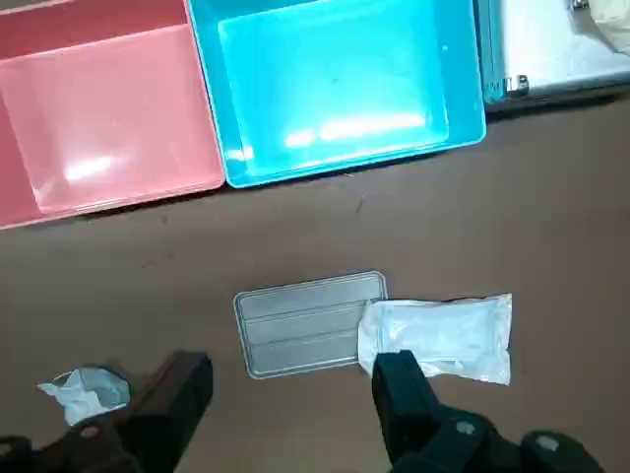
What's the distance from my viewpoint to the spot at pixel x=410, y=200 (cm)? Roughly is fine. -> 57
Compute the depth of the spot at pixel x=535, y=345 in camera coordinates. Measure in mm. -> 609
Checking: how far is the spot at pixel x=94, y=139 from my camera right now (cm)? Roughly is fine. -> 55
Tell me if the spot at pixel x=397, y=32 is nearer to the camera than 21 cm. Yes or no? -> No
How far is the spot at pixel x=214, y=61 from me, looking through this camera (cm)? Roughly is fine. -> 49
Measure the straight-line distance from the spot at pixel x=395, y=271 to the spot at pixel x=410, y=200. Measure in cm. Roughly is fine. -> 11
